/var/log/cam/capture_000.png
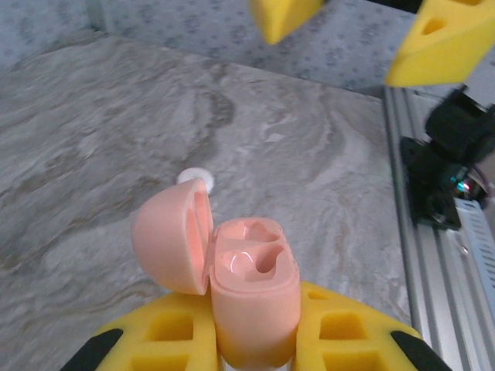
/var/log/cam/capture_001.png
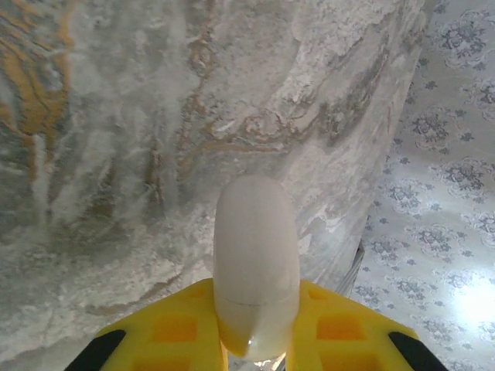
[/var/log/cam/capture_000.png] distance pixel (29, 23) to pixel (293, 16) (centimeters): 71
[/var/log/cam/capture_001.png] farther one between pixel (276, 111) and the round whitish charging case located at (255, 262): pixel (276, 111)
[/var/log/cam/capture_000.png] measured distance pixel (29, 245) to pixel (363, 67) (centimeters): 72
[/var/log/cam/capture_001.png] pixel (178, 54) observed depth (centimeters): 9
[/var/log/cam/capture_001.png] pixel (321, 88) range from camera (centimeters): 17
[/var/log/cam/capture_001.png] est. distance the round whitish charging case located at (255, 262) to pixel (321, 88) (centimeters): 13
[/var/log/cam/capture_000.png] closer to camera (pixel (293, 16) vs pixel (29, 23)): pixel (293, 16)
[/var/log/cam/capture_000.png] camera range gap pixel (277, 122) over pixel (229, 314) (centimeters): 49
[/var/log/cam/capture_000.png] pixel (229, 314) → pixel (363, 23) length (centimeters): 73
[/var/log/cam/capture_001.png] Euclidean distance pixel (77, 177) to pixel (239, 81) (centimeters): 7
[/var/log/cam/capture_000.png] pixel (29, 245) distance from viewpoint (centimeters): 34
